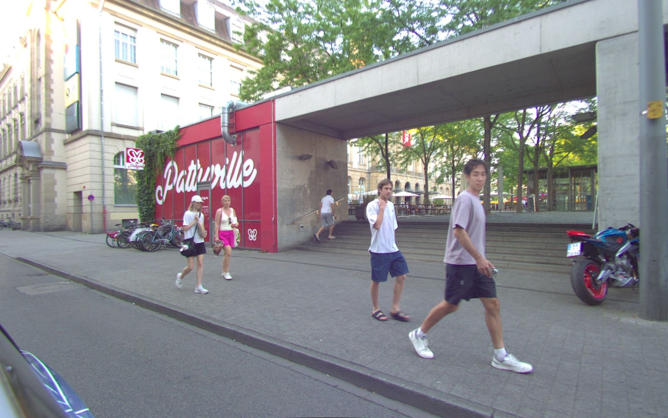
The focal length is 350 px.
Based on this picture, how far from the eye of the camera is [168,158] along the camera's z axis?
16.0m

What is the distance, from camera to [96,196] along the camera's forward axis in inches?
989

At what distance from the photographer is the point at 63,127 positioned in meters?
28.4

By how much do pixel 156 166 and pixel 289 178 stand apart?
27.8 ft

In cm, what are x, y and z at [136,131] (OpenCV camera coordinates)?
(-1518, -588, 2747)

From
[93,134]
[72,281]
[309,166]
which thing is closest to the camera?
[72,281]

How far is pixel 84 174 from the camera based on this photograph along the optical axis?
25521 millimetres

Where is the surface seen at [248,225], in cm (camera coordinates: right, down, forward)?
(-286, 60, 1239)

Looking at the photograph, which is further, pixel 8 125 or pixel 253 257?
pixel 8 125

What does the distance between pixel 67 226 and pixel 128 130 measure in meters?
9.22

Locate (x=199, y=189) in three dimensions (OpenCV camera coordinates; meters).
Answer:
(-5.30, -0.73, 14.27)

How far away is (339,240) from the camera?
464 inches

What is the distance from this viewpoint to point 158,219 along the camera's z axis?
659 inches

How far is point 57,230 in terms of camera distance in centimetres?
2781

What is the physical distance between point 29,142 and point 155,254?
93.7 ft

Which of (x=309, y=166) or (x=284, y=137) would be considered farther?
(x=309, y=166)

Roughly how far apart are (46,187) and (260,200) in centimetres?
2530

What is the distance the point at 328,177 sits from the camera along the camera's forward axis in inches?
529

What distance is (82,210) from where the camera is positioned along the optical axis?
27727 millimetres

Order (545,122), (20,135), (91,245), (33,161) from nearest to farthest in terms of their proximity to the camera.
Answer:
(91,245)
(545,122)
(33,161)
(20,135)

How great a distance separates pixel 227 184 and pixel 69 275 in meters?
5.76

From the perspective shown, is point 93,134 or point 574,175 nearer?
point 93,134

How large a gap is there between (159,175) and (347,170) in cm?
920
